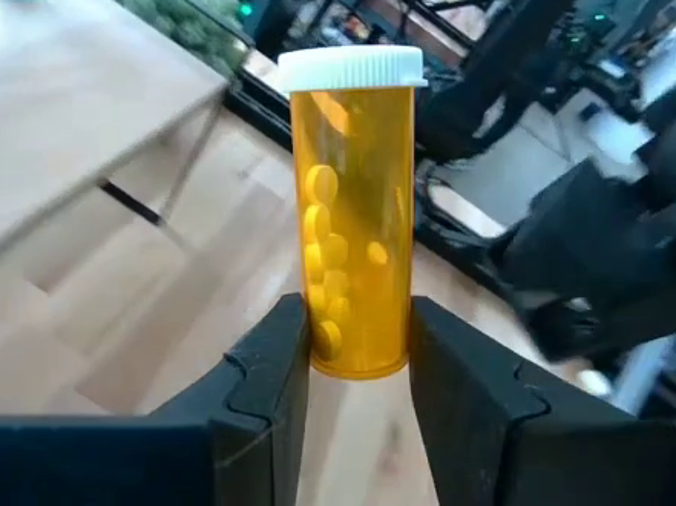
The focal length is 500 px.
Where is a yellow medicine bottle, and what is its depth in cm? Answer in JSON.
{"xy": [350, 83], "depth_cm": 8.5}
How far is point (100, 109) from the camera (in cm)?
25.1
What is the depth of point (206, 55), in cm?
42.4
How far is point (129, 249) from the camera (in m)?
0.39
